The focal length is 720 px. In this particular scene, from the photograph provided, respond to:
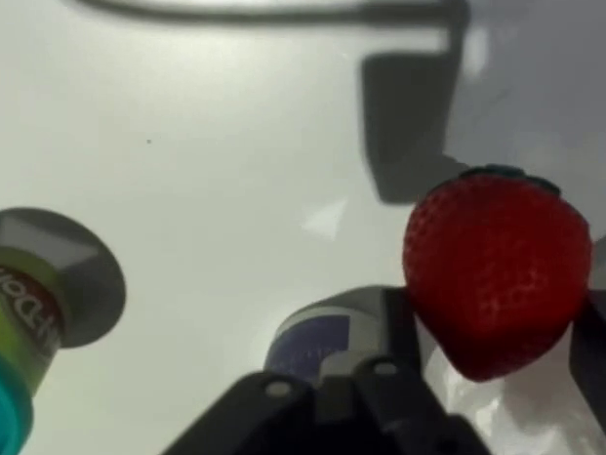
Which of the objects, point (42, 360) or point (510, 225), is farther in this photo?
point (42, 360)

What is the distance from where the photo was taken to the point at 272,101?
0.20 meters

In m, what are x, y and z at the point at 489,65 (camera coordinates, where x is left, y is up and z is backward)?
(-0.050, 0.043, -0.188)

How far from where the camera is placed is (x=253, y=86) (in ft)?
0.65

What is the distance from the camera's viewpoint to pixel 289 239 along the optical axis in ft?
0.72

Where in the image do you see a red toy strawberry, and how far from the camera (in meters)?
(499,273), 0.147 meters

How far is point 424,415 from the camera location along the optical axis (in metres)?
0.11

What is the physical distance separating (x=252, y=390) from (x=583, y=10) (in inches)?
5.14

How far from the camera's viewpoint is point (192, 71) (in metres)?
0.20

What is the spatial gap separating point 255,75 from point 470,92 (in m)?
0.06

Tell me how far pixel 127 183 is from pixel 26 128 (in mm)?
31

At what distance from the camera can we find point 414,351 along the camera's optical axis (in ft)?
0.44

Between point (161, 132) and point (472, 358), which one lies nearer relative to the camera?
point (472, 358)

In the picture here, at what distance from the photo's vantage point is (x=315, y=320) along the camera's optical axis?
0.22 m

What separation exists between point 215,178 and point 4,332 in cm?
7.0

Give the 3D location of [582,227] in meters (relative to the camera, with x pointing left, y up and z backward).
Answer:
(-0.063, 0.000, -0.156)

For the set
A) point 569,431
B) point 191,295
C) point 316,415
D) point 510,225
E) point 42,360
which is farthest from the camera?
point 191,295

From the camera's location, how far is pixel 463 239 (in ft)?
0.49
